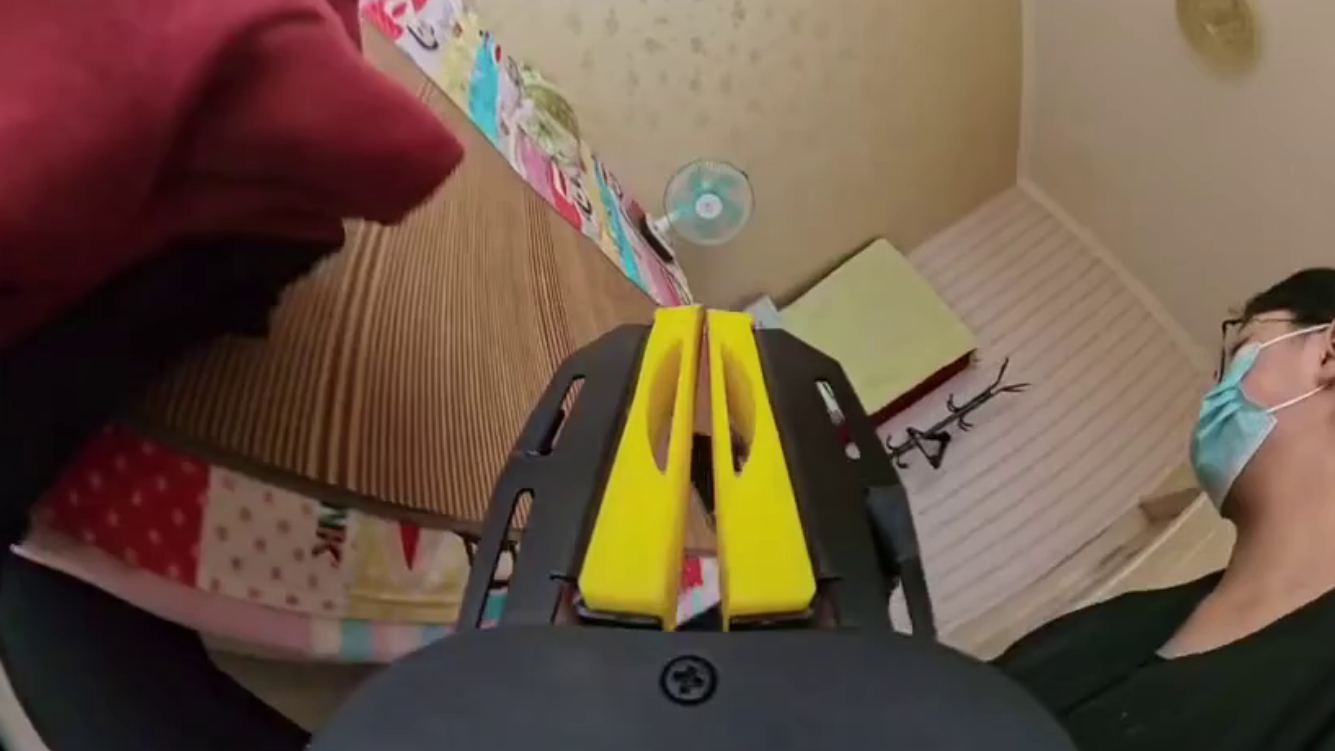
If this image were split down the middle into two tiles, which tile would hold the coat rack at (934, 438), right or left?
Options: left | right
right

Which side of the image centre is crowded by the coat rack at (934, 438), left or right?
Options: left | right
right

